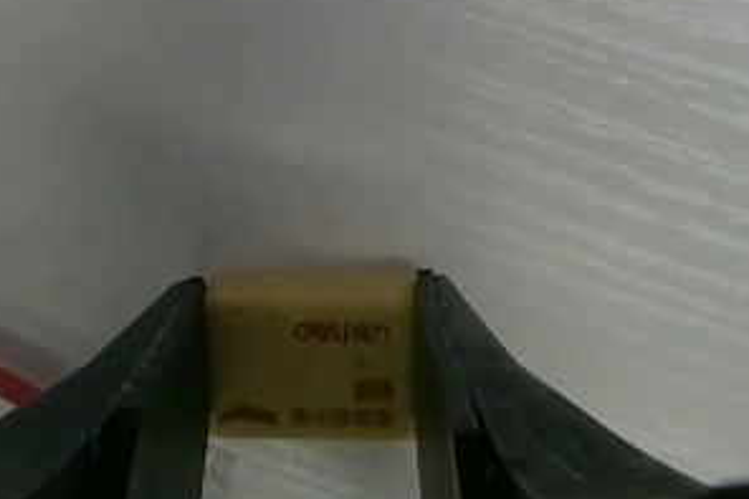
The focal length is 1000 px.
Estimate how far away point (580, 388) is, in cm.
15.6
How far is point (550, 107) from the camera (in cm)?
14.6
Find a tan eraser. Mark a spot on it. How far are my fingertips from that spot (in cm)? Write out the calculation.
Where the fingertips would meet: at (314, 301), depth: about 14.9 cm
Tan eraser: at (307, 348), depth: about 14.2 cm
Ahead = object depth - fingertip depth = 14.2 - 14.9 = -0.7 cm
Right of the fingertips: about -0.1 cm
Down from the fingertips: about 0.6 cm
Straight-line distance = sqrt(ahead^2 + right^2 + down^2) = sqrt((-0.7)^2 + (-0.1)^2 + 0.6^2) = 0.9 cm
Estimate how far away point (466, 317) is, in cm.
12.2
